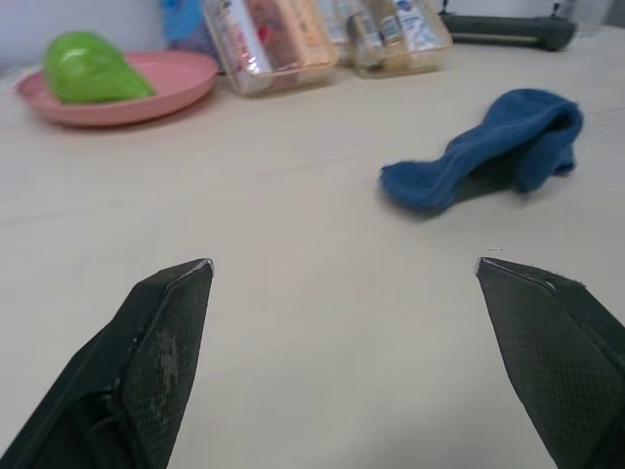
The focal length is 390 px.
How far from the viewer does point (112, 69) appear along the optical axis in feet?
1.08

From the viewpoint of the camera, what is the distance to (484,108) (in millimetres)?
392

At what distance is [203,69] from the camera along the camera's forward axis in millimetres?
448

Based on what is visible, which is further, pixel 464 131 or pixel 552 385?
pixel 464 131

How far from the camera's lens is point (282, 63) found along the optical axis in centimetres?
41.8

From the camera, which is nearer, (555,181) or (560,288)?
(560,288)

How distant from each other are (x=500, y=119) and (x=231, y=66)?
10.87 inches

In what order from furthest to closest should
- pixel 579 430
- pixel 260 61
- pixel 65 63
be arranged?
pixel 260 61
pixel 65 63
pixel 579 430

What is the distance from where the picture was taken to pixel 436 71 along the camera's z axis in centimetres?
49.9

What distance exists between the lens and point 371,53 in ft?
1.53

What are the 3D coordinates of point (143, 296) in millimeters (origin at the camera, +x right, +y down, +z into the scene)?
(-31, 12, 70)

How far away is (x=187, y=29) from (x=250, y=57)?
108mm

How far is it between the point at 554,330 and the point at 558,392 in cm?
1.1

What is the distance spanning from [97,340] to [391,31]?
0.51m

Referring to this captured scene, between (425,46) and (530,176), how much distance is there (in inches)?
12.04

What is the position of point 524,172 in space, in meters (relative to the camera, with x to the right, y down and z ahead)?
(0.136, -0.038, 0.243)

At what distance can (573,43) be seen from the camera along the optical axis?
0.63 m

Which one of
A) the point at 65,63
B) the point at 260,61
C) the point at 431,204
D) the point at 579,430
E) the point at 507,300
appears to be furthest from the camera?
the point at 260,61

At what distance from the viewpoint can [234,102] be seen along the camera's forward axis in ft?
1.39

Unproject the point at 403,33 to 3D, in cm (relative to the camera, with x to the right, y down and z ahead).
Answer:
(11.6, -24.9, 47.9)

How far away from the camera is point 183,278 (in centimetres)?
7.9

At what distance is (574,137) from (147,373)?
266mm

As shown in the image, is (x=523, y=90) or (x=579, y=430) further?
(x=523, y=90)
